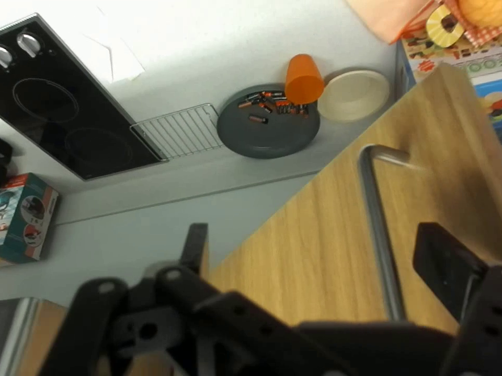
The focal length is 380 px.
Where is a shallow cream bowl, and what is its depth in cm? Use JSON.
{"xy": [354, 96], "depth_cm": 89.1}
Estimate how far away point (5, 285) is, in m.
1.21
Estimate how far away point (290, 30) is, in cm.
74.9
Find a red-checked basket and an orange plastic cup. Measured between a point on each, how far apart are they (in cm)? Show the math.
Red-checked basket: at (479, 36), depth ≈ 64.7 cm
Orange plastic cup: at (303, 79), depth ≈ 75.3 cm
Difference in the image plane ≈ 28.1 cm
Depth difference = 75.3 − 64.7 = 10.6 cm
Straight-line distance = √(difference in the image plane² + depth difference²) = √(28.1² + 10.6²) = 30.0 cm
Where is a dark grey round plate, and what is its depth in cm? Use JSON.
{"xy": [264, 143], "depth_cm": 100.9}
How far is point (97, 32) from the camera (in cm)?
75.4
